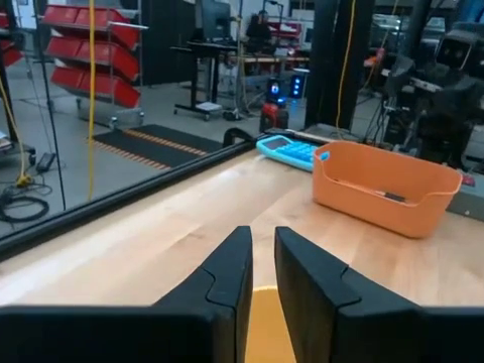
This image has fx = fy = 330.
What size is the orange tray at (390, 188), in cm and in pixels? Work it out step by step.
Real size ~ 18.4 cm
Opposite edges: (313, 171), (445, 206)
Size in the image = sqrt((445 - 313)**2 + (206 - 171)**2) = 137 px
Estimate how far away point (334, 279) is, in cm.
6.8
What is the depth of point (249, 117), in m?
4.562
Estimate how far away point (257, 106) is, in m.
5.160
